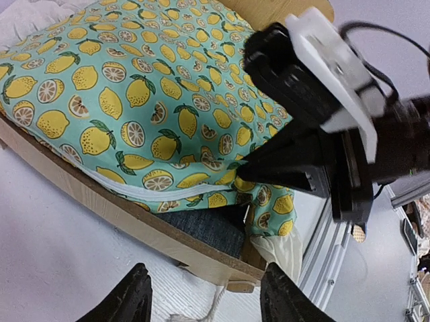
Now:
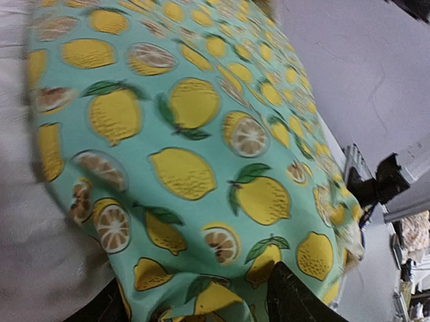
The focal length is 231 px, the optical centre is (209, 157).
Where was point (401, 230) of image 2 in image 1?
[419, 219]
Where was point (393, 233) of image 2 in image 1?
[404, 218]
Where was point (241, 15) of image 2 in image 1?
[208, 25]
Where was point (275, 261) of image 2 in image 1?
moved
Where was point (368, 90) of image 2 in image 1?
hidden
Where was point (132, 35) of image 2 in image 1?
[102, 54]
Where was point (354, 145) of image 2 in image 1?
hidden
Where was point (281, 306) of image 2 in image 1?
on the gripper
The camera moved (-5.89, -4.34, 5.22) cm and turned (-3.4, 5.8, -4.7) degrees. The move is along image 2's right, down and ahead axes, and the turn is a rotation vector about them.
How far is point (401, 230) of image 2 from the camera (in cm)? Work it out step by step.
Same point in image 1: (419, 219)
Lens distortion: too large to triangulate
Depth ≈ 98.2 cm
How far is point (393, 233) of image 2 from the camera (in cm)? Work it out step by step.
Same point in image 1: (404, 218)
Lens distortion: too large to triangulate
Depth ≈ 64.5 cm
